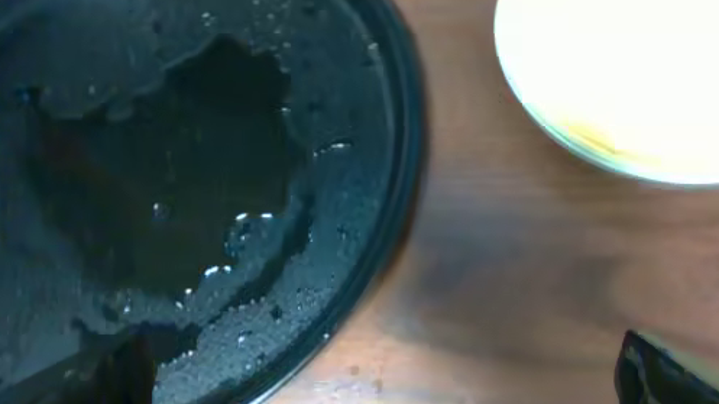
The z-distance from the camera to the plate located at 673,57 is 25.7 centimeters.
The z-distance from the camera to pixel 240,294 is 25.1 centimeters.
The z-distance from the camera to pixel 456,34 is 28.7 centimeters.
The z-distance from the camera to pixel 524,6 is 26.5 centimeters.
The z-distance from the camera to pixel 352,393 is 22.8 centimeters.
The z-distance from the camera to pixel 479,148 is 26.0 centimeters.
